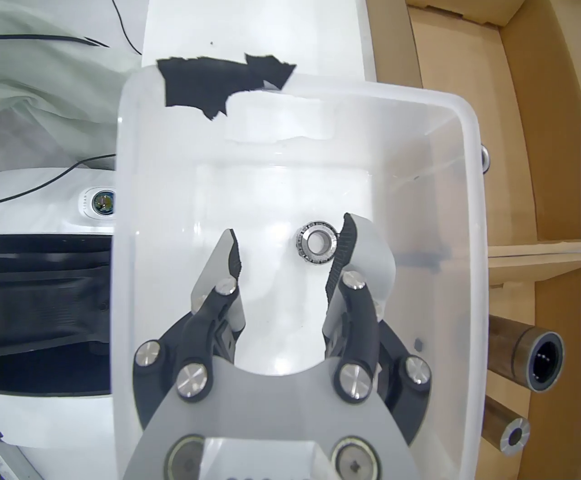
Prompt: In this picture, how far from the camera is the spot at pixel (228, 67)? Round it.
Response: 4 in

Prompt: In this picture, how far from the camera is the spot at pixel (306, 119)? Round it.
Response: 6 in

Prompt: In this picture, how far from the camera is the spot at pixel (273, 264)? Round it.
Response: 8 in

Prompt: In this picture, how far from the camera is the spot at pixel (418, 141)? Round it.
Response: 6 in

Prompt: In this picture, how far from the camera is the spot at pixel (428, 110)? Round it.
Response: 5 in

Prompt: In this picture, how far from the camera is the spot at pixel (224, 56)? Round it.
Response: 8 in

